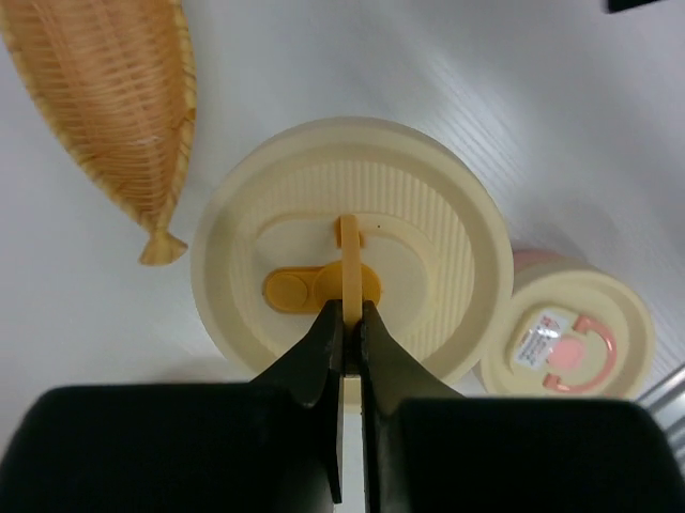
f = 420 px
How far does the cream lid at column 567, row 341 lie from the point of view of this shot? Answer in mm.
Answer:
271 mm
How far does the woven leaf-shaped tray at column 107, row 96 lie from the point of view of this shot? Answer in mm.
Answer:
277 mm
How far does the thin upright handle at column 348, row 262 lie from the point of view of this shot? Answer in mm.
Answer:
132 mm
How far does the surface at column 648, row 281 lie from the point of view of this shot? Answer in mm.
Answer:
336 mm
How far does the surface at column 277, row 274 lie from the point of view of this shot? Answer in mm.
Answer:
145 mm
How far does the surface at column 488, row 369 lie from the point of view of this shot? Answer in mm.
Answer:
277 mm
